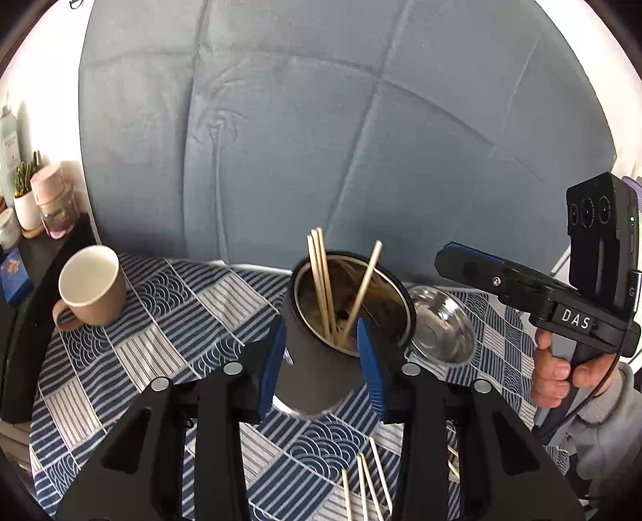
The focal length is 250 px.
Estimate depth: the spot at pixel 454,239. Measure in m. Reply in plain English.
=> It's roughly 0.385 metres from the lens.
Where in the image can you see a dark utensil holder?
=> 321,361
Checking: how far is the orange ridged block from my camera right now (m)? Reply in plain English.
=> I can't find the orange ridged block in this picture.
